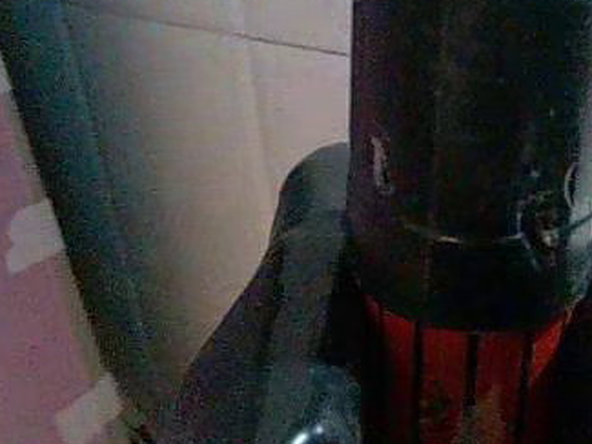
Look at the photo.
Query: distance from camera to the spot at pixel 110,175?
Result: Somewhere near 61.6 cm.
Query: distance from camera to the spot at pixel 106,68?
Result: Somewhere near 54.5 cm.
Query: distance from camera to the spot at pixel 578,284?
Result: Somewhere near 6.2 cm.
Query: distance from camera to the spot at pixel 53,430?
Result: Somewhere near 51.8 cm.
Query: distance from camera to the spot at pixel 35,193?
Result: Somewhere near 46.7 cm.
